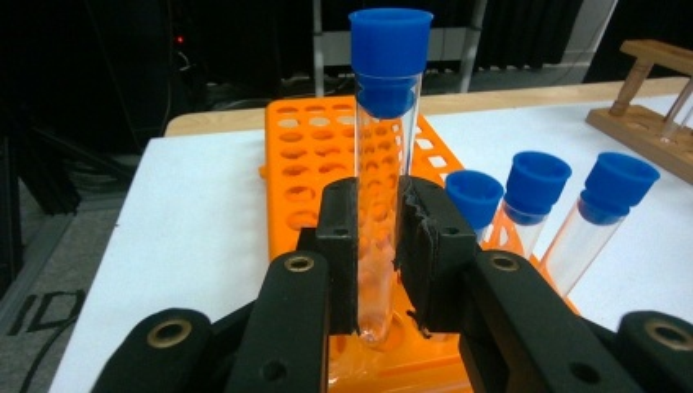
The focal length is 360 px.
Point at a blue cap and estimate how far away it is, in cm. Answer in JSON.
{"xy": [473, 189], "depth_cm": 9.0}
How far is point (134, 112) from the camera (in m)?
1.213
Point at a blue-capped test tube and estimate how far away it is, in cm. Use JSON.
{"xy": [621, 177], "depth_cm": 10.2}
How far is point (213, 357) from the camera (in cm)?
6.1
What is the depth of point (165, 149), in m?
0.330
